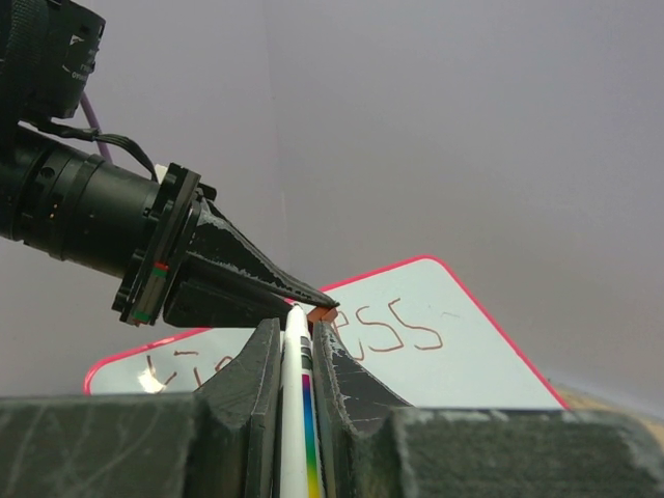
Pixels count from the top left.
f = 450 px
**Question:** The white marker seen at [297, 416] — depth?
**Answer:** 9.7 centimeters

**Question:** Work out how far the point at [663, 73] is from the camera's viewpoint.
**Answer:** 46.6 centimeters

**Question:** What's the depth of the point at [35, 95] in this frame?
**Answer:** 19.5 centimeters

